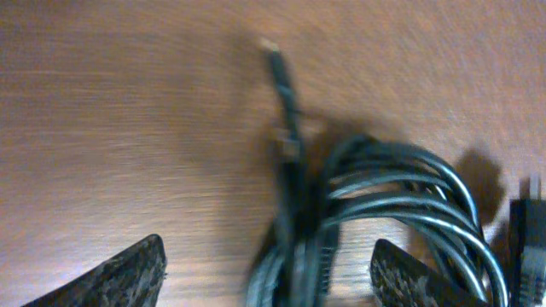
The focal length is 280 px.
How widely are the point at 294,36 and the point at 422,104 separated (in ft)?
0.24

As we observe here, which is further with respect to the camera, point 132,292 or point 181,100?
point 181,100

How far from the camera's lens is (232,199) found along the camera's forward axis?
14.2 centimetres

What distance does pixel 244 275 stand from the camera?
0.14m

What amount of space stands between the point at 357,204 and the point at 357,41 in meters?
0.08

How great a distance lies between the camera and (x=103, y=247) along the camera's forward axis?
14.3 cm

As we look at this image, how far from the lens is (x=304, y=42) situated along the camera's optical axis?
0.460 ft

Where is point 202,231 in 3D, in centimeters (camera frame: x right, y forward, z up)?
(-3.7, 14.2, -4.0)

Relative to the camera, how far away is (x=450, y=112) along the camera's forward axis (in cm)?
13.9

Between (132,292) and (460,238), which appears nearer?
(132,292)

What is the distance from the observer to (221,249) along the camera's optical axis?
0.14m

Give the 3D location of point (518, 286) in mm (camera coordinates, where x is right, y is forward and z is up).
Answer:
(116, 131, -63)

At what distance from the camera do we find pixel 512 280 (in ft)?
0.44

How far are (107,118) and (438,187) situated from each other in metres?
0.17

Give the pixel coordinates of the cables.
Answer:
(385,205)

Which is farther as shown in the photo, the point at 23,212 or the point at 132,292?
the point at 23,212

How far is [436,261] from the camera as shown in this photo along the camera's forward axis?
13.3 centimetres

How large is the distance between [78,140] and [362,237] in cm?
15.5
